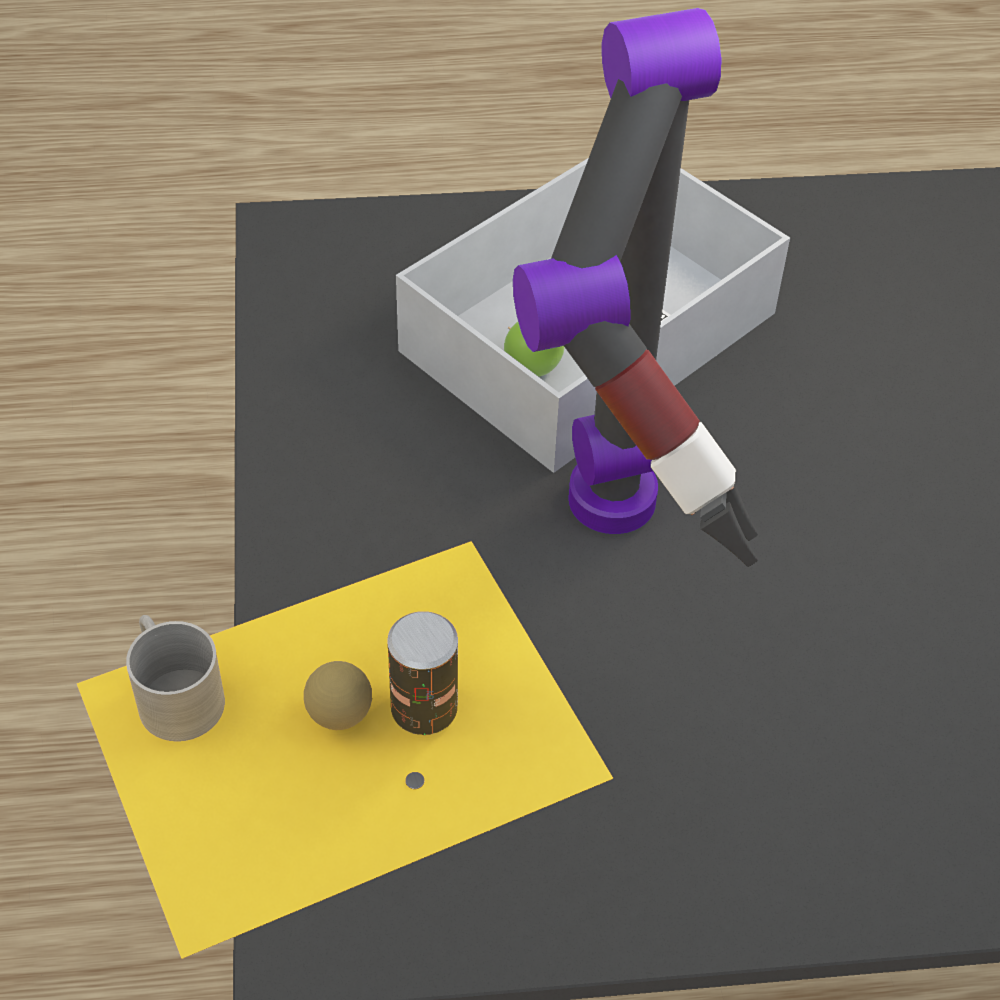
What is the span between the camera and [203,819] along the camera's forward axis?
5.173 ft

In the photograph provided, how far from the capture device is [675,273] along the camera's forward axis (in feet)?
6.819

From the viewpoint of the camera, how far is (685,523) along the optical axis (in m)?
1.824

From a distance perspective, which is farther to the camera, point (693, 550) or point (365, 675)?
point (693, 550)

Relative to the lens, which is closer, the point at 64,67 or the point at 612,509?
the point at 612,509

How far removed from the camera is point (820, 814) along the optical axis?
1.596 m

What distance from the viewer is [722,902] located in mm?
1535

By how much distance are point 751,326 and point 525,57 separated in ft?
6.732

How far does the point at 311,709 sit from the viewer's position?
5.279 feet

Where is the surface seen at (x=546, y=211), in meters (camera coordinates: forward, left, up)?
(2.026, -0.056, 0.348)

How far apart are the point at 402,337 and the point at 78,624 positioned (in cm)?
111.9

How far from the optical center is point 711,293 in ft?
6.192

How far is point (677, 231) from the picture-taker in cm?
208.6

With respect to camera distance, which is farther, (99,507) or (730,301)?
(99,507)

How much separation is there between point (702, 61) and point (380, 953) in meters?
0.820

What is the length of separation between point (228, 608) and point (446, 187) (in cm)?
117.1

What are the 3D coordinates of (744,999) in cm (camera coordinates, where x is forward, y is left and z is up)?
(241.9, -35.2, -72.0)
